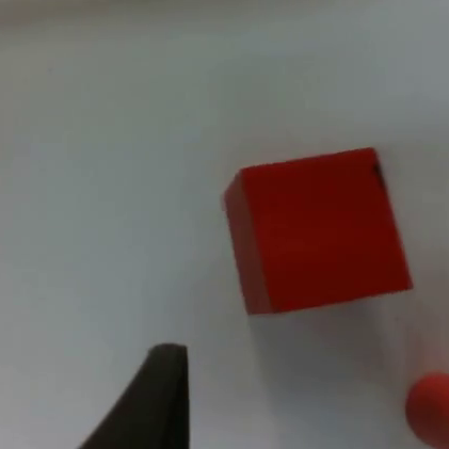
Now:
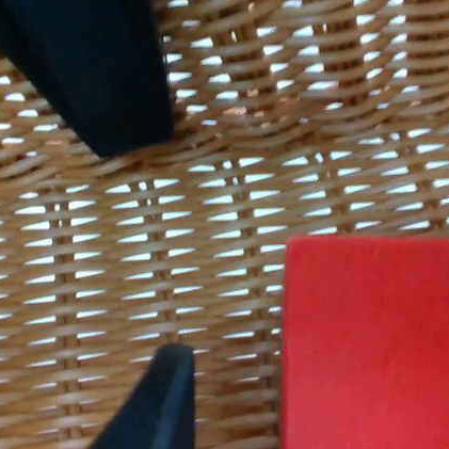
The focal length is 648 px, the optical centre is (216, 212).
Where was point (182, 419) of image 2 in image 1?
on the gripper
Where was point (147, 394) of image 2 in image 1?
on the gripper
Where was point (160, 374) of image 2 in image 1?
on the gripper
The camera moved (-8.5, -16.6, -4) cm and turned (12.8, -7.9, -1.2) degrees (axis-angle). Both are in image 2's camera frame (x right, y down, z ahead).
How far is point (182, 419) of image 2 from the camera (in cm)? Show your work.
Match in image 1: it moves with the camera, so can't triangulate
Estimated depth ~ 8.9 cm
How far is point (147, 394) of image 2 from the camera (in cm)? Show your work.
Match in image 1: it moves with the camera, so can't triangulate
Estimated depth ~ 9.4 cm
